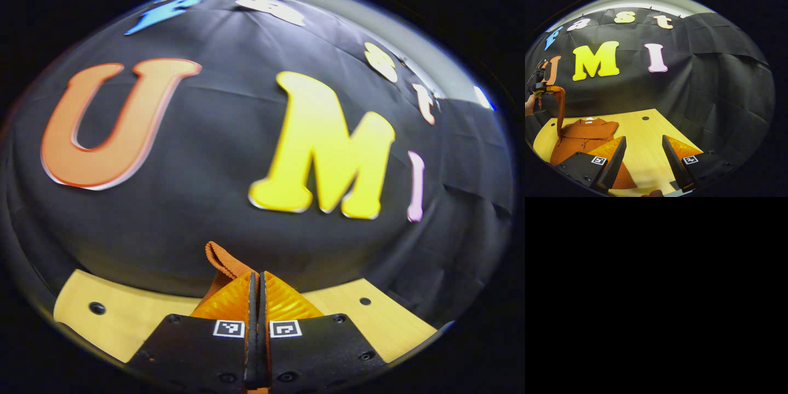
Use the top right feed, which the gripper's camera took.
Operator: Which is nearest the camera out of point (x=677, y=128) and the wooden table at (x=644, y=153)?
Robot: The wooden table at (x=644, y=153)
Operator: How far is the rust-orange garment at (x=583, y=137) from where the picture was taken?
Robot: 33.2 centimetres
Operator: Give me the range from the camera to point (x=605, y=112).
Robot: 63.3 centimetres
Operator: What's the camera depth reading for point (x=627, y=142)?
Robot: 38.8 centimetres
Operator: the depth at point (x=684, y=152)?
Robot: 8.7 centimetres
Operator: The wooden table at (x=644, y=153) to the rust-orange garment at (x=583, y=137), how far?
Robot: 36.8 centimetres
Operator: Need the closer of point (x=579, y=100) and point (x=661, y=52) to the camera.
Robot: Point (x=579, y=100)
